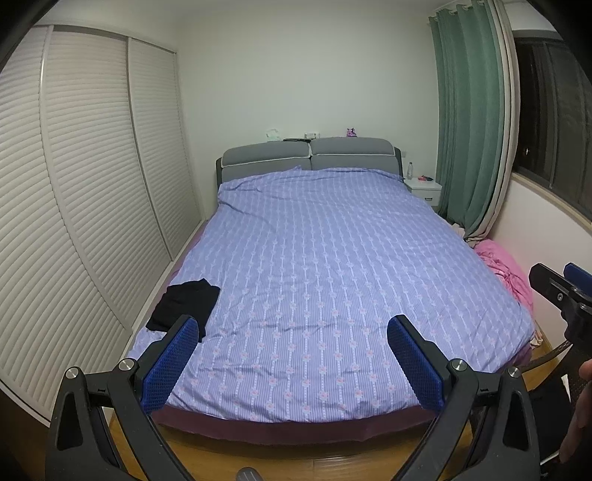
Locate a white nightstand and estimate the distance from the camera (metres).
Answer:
[424, 188], 2.179 metres

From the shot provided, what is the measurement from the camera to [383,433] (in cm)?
55.6

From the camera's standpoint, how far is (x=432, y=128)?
204.8cm

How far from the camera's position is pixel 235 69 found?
1824 millimetres

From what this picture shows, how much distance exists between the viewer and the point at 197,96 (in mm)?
1935

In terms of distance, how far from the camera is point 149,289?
152.1 centimetres

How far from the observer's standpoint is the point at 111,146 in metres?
1.068

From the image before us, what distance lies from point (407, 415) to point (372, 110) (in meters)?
2.502

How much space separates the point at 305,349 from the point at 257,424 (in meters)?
0.292

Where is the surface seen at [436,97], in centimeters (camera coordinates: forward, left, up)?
(183.6, -156.7, 162.1)

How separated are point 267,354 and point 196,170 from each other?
229.7 centimetres

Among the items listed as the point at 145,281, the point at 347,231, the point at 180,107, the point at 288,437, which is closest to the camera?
the point at 288,437

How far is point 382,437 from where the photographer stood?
22.60 inches

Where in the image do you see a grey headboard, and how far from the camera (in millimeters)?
[310, 157], 2098 millimeters

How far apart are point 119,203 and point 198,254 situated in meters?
0.745

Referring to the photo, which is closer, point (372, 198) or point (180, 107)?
point (372, 198)

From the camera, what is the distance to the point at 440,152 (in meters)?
2.096

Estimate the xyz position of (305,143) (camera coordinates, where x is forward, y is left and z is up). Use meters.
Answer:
(2.115, -0.092, 0.958)

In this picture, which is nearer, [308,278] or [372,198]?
[308,278]
